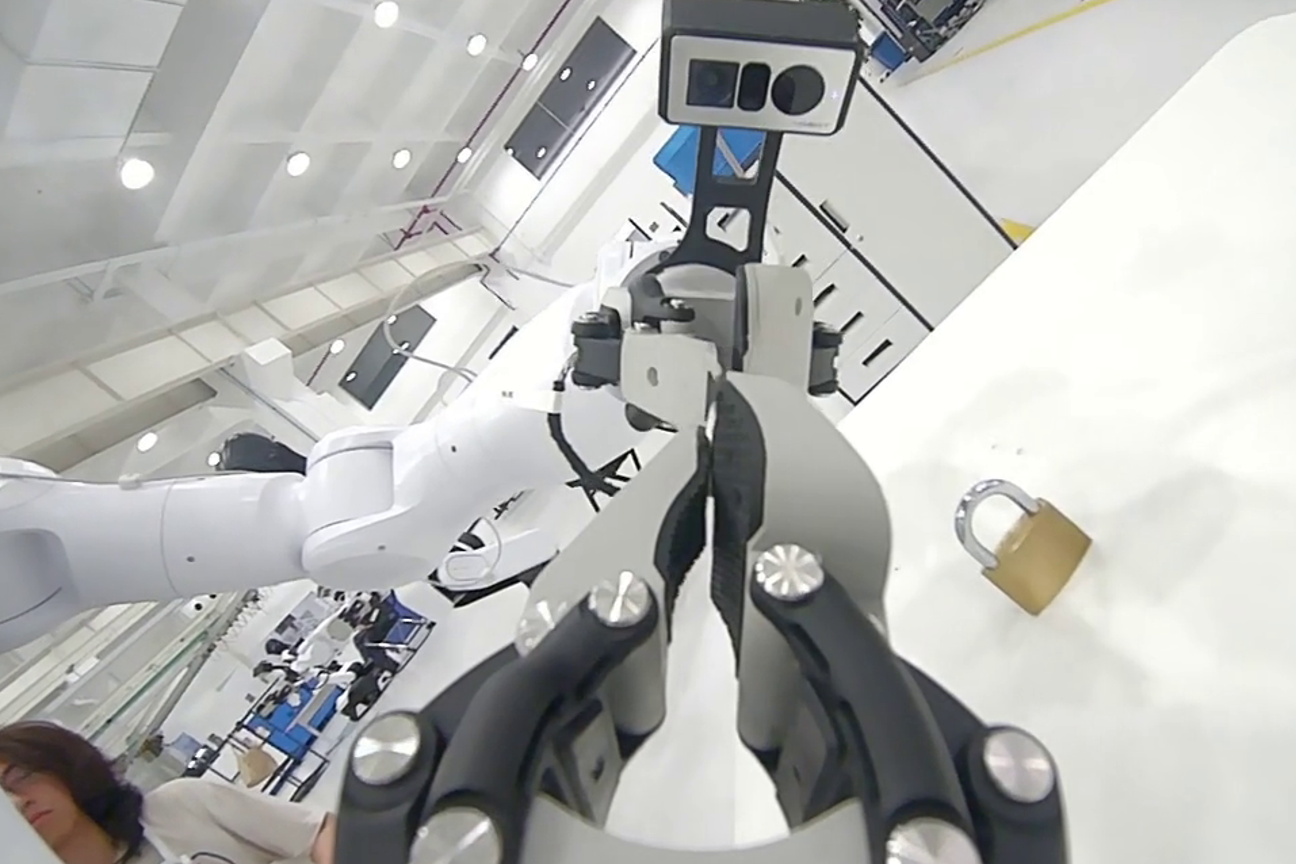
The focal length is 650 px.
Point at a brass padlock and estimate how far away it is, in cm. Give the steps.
Location: (1029, 550)
Opposite edges: (985, 576), (1045, 501)
Size in the image = √((1045 - 985)² + (576 - 501)²) = 96 px
True size ≈ 4.3 cm
Depth = focal length × true size / size in the image = 650 × 4.3 / 96 = 29.1 cm
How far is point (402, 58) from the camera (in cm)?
468.9
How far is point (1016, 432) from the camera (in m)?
0.387
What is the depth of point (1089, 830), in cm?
20.7
